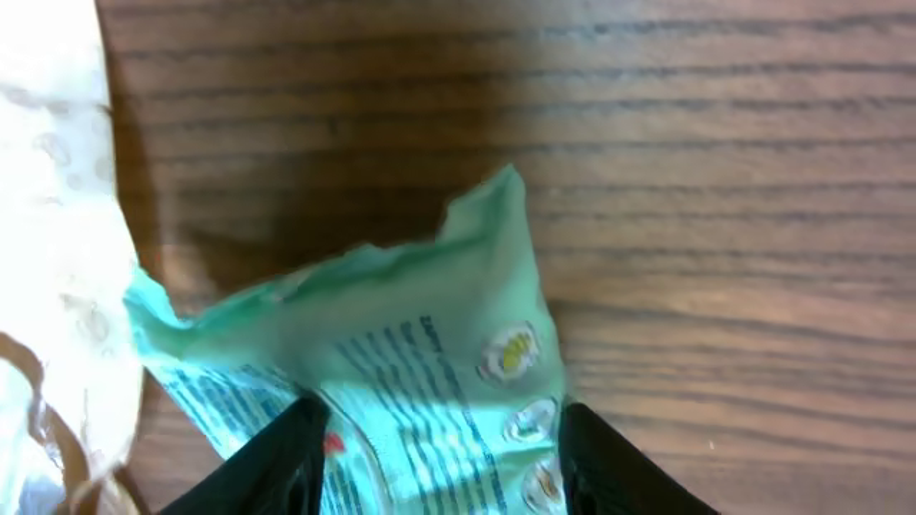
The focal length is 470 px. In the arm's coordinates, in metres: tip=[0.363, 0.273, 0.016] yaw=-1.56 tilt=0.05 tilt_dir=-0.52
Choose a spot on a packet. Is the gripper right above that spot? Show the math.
Packet: pixel (405, 329)
Going straight down, the gripper lands at: (451, 367)
Offset right in the image ~ -0.009 m
Offset up in the image ~ 0.025 m
Image right, in the arm's axes = (cos(yaw), sin(yaw)) = (cos(-1.56), sin(-1.56)) = (0.011, -1.000)
Image up, in the arm's axes = (-sin(yaw), cos(yaw)) = (1.000, 0.011)
Move = offset right * image right + offset up * image up = -0.009 * (0.011, -1.000) + 0.025 * (1.000, 0.011) = (0.025, 0.009) m
Goal = tip + move = (0.363, 0.273) + (0.025, 0.009) = (0.388, 0.282) m
Length of the move = sqrt(0.025**2 + 0.009**2) = 0.027 m
Lined up (within 0.02 m)? 0.027 >= 0.02, so no
